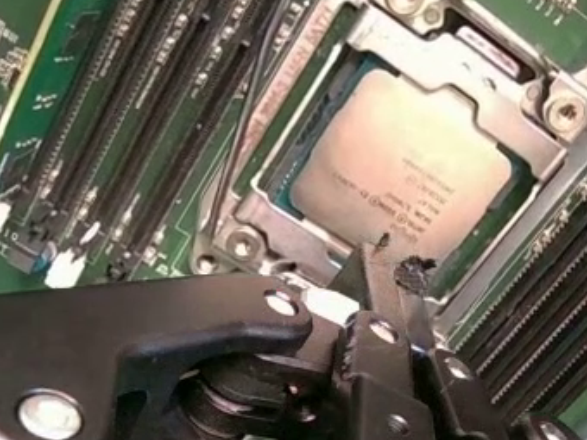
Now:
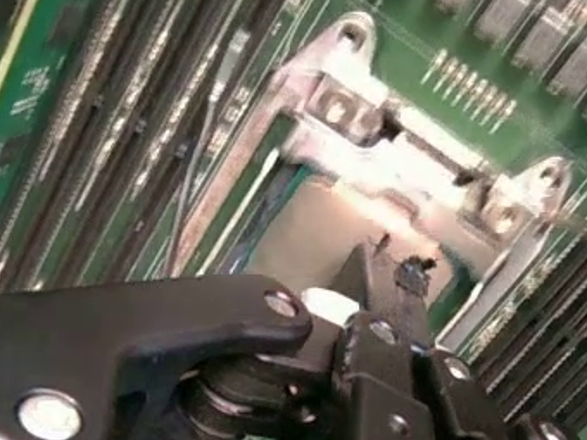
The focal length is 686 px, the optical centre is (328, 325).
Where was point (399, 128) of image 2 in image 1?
[462, 20]
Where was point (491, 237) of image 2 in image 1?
[550, 134]
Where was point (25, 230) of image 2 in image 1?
[84, 129]
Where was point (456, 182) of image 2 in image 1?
[517, 77]
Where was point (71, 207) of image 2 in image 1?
[132, 105]
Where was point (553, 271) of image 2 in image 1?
out of view
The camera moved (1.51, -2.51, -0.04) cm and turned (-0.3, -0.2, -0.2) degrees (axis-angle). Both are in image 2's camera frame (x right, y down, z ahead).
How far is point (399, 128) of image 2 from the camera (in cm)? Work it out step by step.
Same point in image 1: (462, 20)
Lens distortion: small
With the camera's turn undone = (462, 20) rotated by (0.3, 0.2, 0.2) degrees = (466, 16)
Shift in y = 16 − 128 = -112 px
Pixels from centre = 16 − 325 = -309 px
Depth = (focal length × move down − pixels from centre × move ahead) / shift = (686 × (-2.51) − (-309) × (-0.04)) / (-112) = (-1721.86 − 12.36) / (-112) = -1734.22 / (-112) = 15.5 cm
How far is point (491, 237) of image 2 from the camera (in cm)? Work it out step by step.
Same point in image 1: (550, 134)
Lens distortion: small
With the camera's turn undone = (550, 134) rotated by (0.3, 0.2, 0.2) degrees = (554, 131)
Shift in y = 131 − 237 = -106 px
Pixels from centre = 131 − 325 = -194 px
Depth = (focal length × move down − pixels from centre × move ahead) / shift = (686 × (-2.51) − (-194) × (-0.04)) / (-106) = (-1721.86 − 7.76) / (-106) = -1729.62 / (-106) = 16.3 cm
